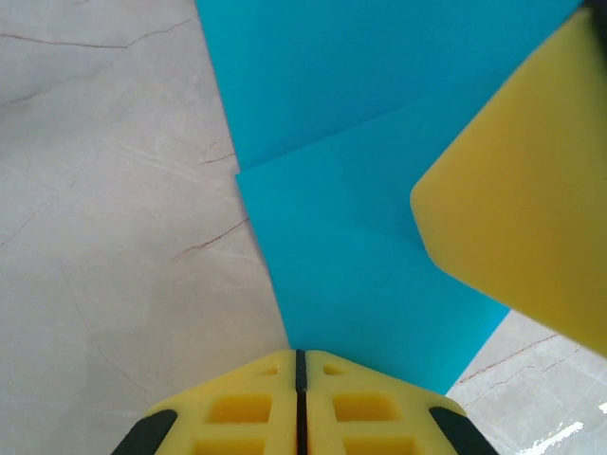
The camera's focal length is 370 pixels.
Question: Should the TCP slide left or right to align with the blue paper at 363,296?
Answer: With the gripper as reference, the blue paper at 363,296 sits to the right.

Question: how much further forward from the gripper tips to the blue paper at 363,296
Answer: In the pointing direction, the distance still to close between the jaws and the blue paper at 363,296 is 13 millimetres.

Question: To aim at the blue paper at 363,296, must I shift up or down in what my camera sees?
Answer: The gripper, to aim squarely at the blue paper at 363,296, must move in the image up.

